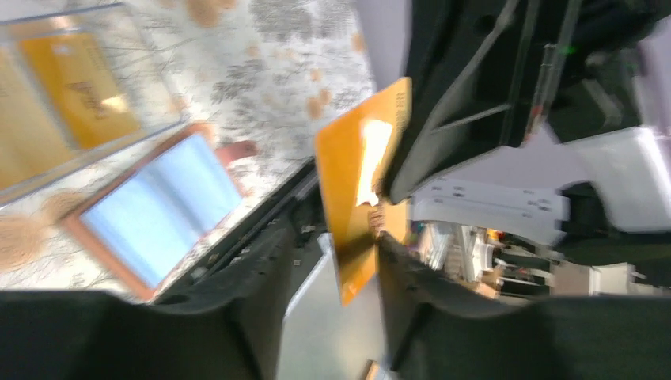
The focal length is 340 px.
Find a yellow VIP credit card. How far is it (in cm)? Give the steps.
Location: (63, 55)
Opposite edges: (52, 100), (109, 70)
Span in pixels = sqrt((109 - 52)^2 + (100 - 70)^2) = 64 px
Real span: about 5.3 cm
Depth = focal length * real span / span in pixels = 340 * 5.3 / 64 = 28.2 cm
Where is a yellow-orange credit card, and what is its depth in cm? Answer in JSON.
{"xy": [357, 140], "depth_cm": 12.3}
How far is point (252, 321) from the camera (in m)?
0.097
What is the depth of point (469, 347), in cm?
6.0
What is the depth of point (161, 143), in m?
0.337
